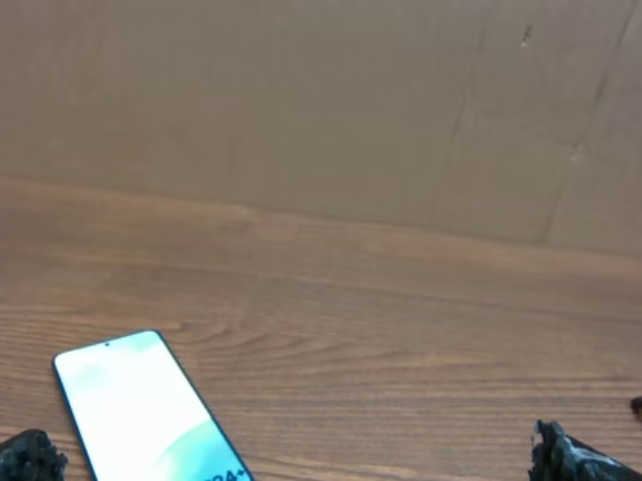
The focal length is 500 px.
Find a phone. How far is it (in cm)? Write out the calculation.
Location: (173, 480)
Endpoints: (88, 458), (211, 413)
Size in pixels = √((211 − 88)² + (458 − 413)²) = 131 px
Real size ≈ 7.3 cm
Depth = focal length × real size / size in pixels = 500 × 7.3 / 131 = 27.9 cm
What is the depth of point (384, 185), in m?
0.609
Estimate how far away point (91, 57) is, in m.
0.547
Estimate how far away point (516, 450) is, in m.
0.327
